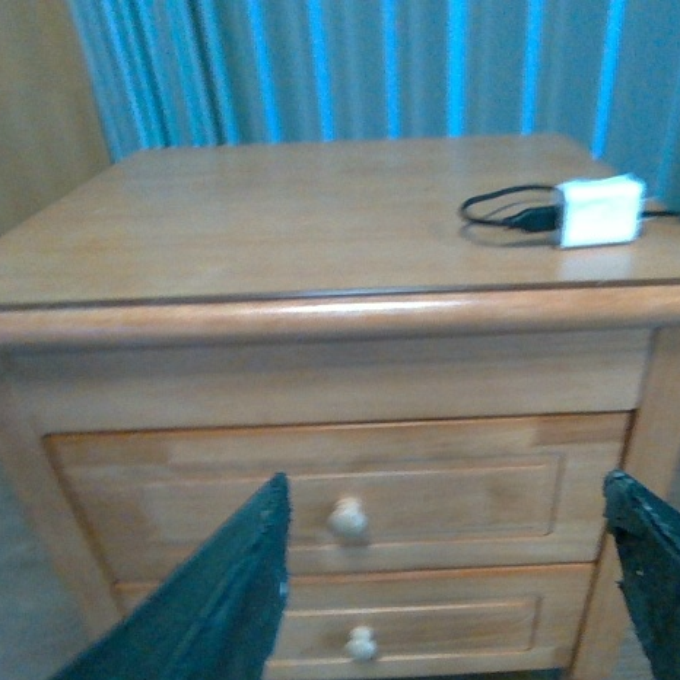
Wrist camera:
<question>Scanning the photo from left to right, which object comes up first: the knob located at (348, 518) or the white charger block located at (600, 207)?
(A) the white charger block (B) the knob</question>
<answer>(B) the knob</answer>
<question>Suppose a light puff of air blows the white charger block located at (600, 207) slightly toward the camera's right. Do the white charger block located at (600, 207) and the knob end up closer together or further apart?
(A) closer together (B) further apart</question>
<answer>(B) further apart</answer>
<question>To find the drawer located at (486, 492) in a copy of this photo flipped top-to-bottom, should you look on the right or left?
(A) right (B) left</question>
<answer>(A) right</answer>
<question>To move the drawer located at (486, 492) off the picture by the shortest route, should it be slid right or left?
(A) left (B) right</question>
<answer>(B) right</answer>
